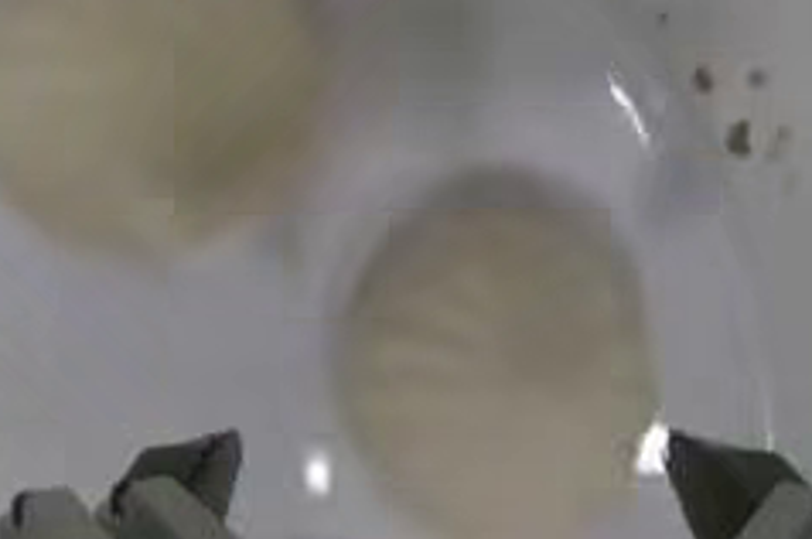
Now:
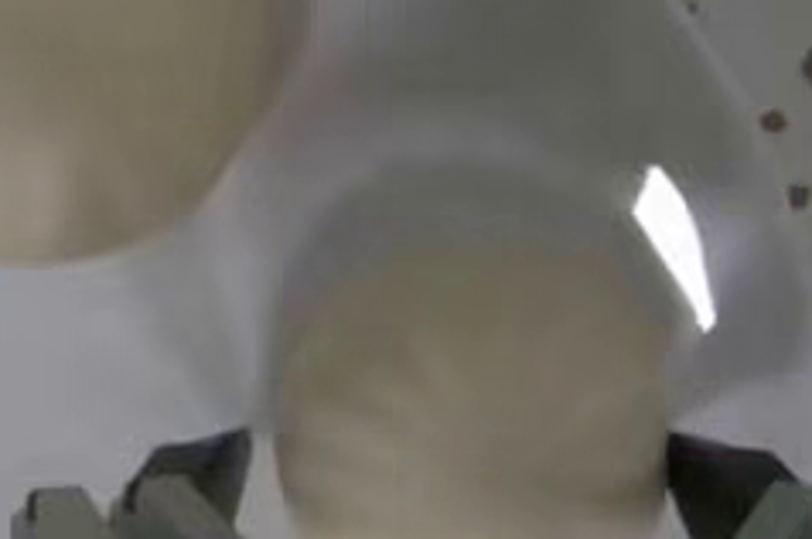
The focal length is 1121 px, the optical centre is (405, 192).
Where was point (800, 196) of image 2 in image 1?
[712, 188]
